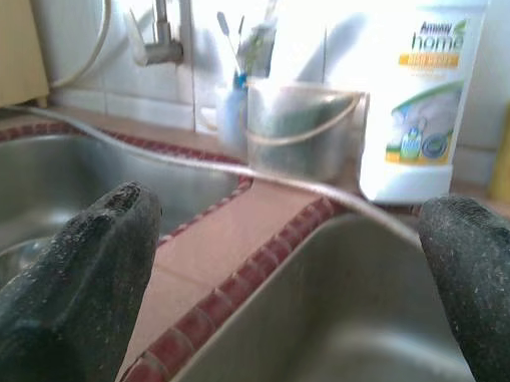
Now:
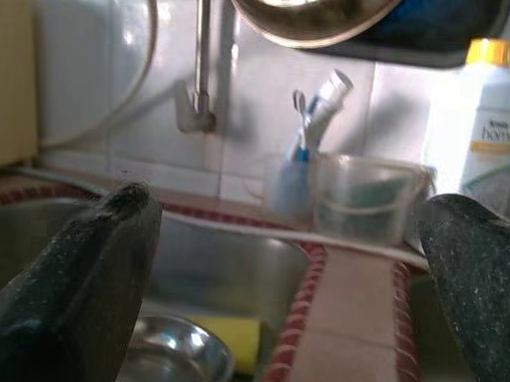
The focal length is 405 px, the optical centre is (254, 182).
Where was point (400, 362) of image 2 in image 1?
[203, 303]
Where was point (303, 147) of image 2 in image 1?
[239, 75]
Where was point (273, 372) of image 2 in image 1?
hidden
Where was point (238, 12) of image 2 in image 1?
out of view
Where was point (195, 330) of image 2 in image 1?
hidden
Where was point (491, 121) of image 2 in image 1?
[425, 25]
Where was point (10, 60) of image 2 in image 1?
[2, 6]
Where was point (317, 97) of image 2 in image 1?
[243, 17]
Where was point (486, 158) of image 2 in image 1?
[421, 74]
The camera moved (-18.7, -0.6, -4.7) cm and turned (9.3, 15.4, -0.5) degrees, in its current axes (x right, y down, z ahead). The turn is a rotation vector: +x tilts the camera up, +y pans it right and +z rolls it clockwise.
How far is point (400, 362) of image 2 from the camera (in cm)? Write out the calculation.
In image 1: (203, 303)
Lens distortion: small
Corrected for the turn = (203, 303) rotated by (-9.3, -15.4, 0.5) degrees = (76, 391)
Parallax in x = 76 - 400 = -324 px
Pixels from centre = 76 - 254 = -178 px
Depth = (focal length · move right - pixels from centre · move ahead) / parallax = (405 · (-18.7) - (-178) · (-4.7)) / (-324) = (-7573.5 - 836.6) / (-324) = -8410.1 / (-324) = 26.0 cm
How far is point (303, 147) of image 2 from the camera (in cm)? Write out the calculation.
In image 1: (239, 75)
Lens distortion: small
Corrected for the turn = (239, 75) rotated by (-9.3, -15.4, 0.5) degrees = (129, 139)
Parallax in x = 129 - 303 = -174 px
Pixels from centre = 129 - 254 = -125 px
Depth = (focal length · move right - pixels from centre · move ahead) / parallax = (405 · (-18.7) - (-125) · (-4.7)) / (-174) = (-7573.5 - 587.5) / (-174) = -8161 / (-174) = 46.9 cm
